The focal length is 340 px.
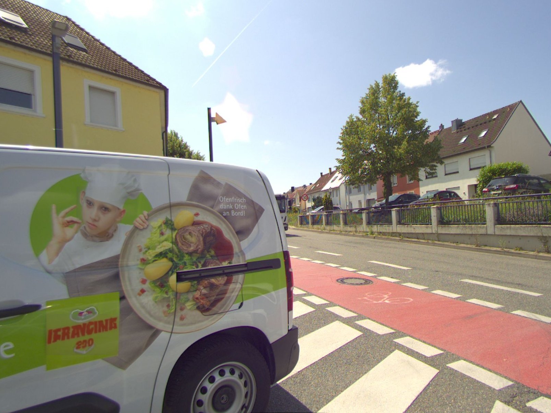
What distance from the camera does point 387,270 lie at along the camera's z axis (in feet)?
26.1

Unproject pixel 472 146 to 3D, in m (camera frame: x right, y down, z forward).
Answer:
(21.68, -6.30, 36.42)

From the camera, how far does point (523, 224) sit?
11.2 m

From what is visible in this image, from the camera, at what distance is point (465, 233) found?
43.8 ft

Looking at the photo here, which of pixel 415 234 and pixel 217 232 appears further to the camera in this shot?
pixel 415 234

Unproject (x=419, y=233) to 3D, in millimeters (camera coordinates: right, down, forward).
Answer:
(6684, 1205, 15426)

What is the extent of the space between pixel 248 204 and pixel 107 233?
865 mm

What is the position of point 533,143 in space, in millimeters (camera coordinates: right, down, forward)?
(29149, -6844, 37249)

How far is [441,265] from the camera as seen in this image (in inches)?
342

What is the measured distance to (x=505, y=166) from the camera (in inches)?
959

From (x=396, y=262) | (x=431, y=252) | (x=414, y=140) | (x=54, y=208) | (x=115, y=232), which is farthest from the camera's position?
(x=414, y=140)

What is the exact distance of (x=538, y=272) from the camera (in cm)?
775

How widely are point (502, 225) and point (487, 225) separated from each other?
1.73 ft

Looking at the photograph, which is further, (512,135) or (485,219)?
(512,135)

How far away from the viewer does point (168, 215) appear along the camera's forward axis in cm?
203

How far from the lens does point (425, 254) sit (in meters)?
10.8

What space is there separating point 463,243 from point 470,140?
30.3 metres

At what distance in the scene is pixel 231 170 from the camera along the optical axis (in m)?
2.31

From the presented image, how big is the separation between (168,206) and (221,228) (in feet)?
1.13

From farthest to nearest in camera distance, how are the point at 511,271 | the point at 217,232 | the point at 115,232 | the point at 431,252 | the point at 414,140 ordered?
1. the point at 414,140
2. the point at 431,252
3. the point at 511,271
4. the point at 217,232
5. the point at 115,232

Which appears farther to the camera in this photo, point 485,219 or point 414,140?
point 414,140

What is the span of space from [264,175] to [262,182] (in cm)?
5

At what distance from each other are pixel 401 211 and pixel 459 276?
11421 mm
